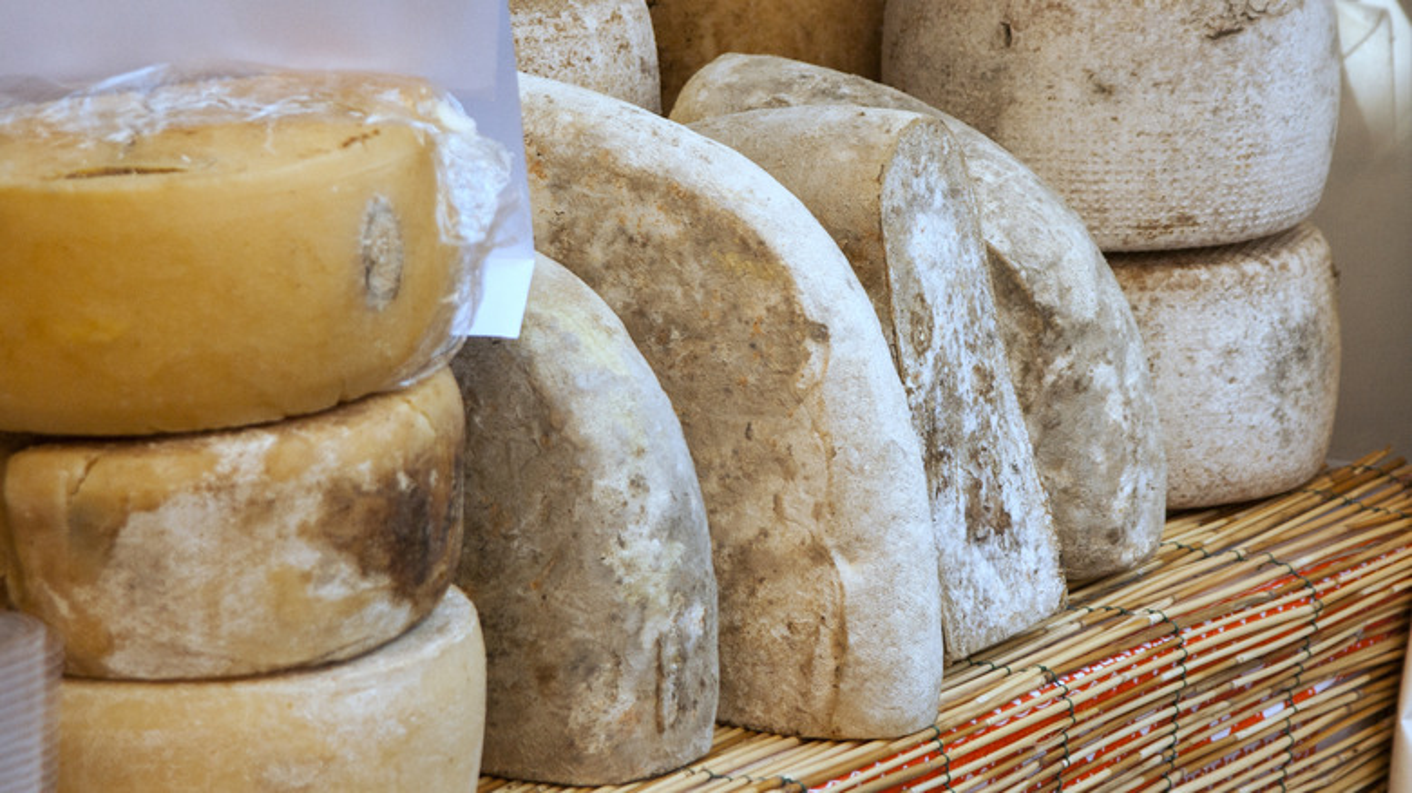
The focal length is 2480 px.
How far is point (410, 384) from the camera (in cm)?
70.9
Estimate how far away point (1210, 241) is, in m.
1.095
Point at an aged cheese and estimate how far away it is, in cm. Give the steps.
Location: (759, 408)
Opposite edges: (607, 98), (900, 734)
Size in the image = √((900 − 607)² + (734 − 98)²) = 700 px
True size ≈ 24.0 cm
Distance = focal length × true size ÷ size in the image = 2480 × 24.0 ÷ 700 = 85.0 cm
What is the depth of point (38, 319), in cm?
64.9
